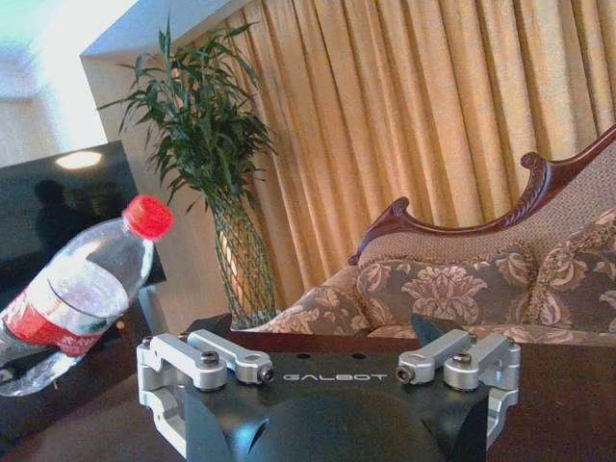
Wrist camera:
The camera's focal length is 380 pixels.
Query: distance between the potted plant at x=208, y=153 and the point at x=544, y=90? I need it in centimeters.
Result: approximately 172.9 centimeters
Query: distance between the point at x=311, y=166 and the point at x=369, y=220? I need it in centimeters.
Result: approximately 55.2 centimeters
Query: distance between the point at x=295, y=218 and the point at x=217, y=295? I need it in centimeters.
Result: approximately 97.5 centimeters
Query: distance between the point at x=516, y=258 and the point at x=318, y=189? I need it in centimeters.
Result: approximately 148.2 centimeters
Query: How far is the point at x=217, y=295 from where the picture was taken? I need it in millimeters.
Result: approximately 3127 millimeters
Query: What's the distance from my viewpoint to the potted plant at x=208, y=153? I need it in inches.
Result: approximately 83.3 inches
